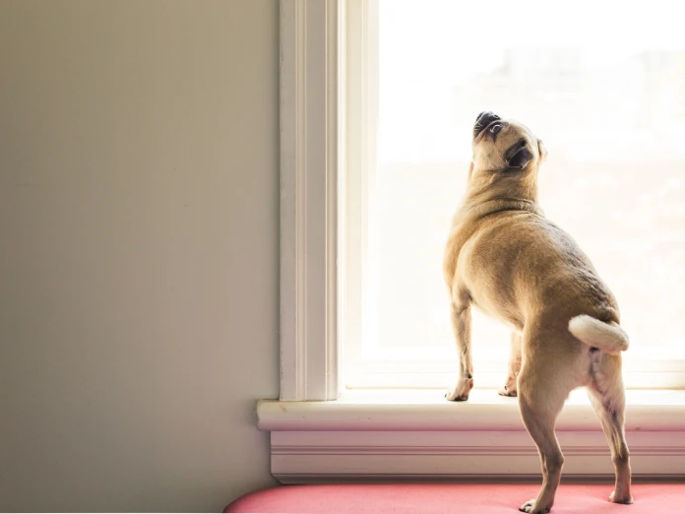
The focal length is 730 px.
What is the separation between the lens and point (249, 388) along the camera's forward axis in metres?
1.33

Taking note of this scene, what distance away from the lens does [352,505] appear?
3.74ft

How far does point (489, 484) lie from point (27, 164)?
3.32 feet

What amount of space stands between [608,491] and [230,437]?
0.66 metres

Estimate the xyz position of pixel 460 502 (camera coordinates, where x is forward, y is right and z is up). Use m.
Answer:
(1.16, 0.19, -0.39)

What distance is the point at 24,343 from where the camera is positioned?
1.33 meters

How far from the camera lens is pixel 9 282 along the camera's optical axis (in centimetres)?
132

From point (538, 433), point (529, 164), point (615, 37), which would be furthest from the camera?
point (615, 37)

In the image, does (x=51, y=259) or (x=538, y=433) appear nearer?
(x=538, y=433)

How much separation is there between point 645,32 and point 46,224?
1.24 m

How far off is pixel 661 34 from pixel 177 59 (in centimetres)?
97

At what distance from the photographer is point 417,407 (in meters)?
1.28

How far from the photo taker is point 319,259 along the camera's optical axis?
4.30ft

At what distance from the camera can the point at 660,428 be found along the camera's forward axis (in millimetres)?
1280

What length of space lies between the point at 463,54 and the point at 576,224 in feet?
1.39

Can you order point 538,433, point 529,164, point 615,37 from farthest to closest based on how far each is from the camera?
1. point 615,37
2. point 529,164
3. point 538,433

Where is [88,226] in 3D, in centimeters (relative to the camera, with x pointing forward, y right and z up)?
(132, -46, 5)

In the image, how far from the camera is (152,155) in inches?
52.1

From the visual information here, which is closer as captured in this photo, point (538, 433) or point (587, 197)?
point (538, 433)

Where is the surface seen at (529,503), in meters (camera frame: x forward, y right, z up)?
(1.08, 0.28, -0.37)

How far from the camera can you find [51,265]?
4.35 feet

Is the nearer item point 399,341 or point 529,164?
point 529,164

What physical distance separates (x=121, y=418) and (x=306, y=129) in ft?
2.05
